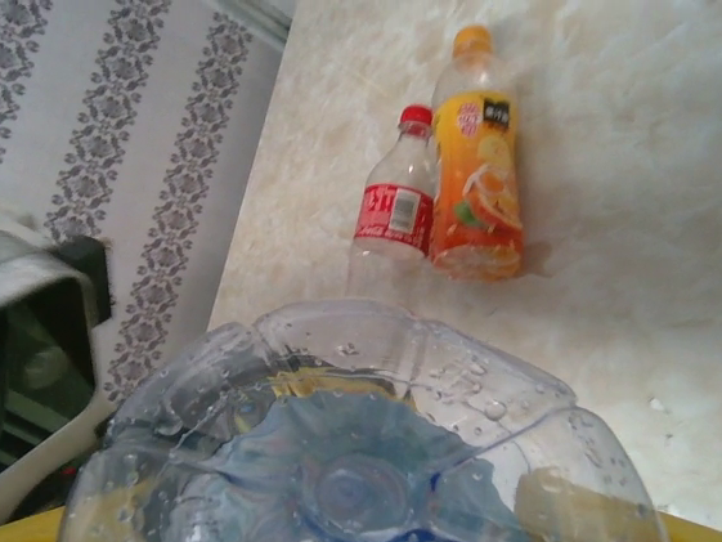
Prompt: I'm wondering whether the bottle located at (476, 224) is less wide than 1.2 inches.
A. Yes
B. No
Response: B. No

